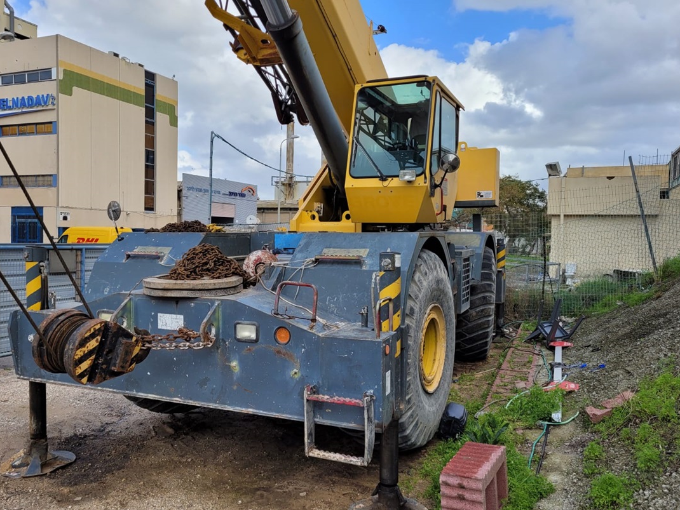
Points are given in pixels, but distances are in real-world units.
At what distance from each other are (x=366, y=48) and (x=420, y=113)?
950mm

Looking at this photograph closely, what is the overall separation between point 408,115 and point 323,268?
215 cm

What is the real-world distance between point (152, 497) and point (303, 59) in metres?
3.22

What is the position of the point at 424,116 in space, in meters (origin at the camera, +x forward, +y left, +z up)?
(5.08, -0.78, 1.28)

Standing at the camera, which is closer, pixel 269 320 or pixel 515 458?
pixel 269 320

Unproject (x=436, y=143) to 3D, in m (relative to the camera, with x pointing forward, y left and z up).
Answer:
(5.12, -0.90, 1.03)

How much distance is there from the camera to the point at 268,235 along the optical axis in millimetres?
5006

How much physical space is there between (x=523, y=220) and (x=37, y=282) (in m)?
10.1

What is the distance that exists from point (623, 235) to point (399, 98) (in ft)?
42.1

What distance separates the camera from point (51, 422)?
4.94 metres

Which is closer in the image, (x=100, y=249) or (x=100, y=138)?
(x=100, y=249)

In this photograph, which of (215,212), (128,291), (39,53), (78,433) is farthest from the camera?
(215,212)

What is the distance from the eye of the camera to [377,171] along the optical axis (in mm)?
4876

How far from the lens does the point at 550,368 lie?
21.6ft

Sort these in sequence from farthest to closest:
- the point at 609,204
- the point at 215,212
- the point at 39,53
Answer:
the point at 215,212, the point at 39,53, the point at 609,204

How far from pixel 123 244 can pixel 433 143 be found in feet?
9.30

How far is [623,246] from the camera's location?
14574 mm

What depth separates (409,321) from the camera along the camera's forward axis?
367 cm

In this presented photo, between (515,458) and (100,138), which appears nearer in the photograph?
(515,458)

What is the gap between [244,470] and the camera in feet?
12.9

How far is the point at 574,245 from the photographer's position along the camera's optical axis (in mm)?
16629

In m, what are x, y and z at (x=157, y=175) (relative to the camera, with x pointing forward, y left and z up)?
(33.95, 11.37, 4.94)

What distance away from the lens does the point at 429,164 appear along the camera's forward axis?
16.0 feet
